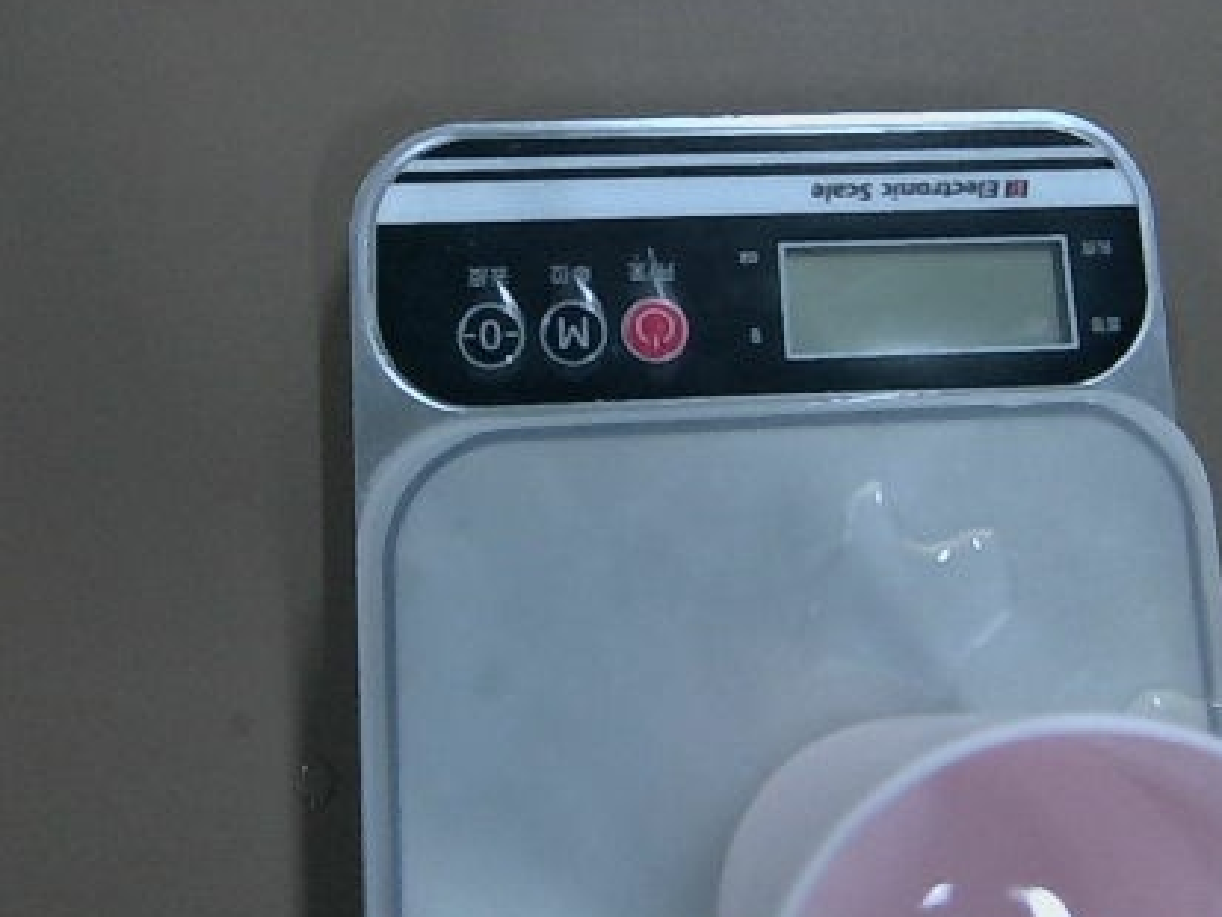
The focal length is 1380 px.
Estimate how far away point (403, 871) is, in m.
0.213
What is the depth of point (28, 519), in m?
0.249
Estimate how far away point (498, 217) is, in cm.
24.5
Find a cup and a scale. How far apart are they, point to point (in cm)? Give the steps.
Cup: pixel (924, 856), depth ~ 21.8 cm
Scale: pixel (767, 439), depth ~ 22.9 cm
Gap across the image ~ 6.9 cm
Depth gap = 22.9 - 21.8 = 1.1 cm
Total distance = sqrt(gap across the image**2 + depth gap**2) = sqrt(6.9**2 + 1.1**2) = 7.0 cm
